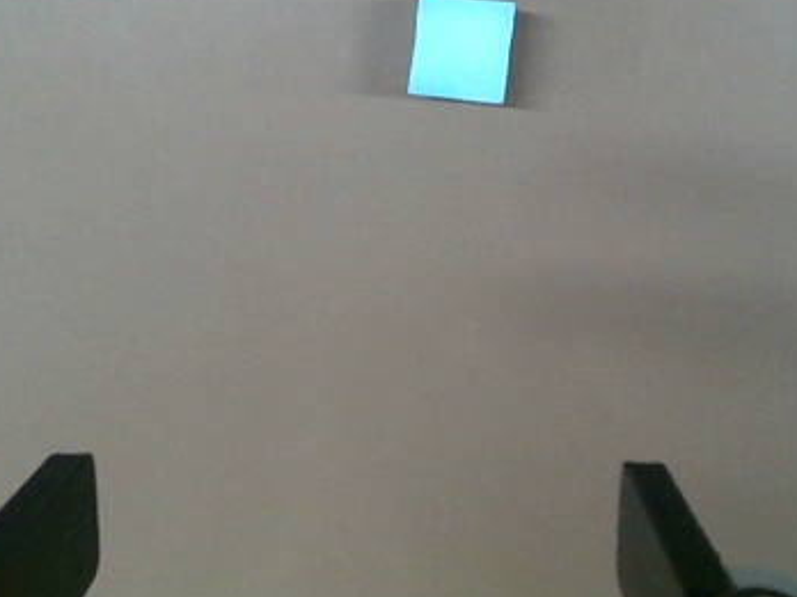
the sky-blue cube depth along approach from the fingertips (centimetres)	38.5
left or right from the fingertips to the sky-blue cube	right
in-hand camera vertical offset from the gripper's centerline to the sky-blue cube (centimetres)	up: 10.8
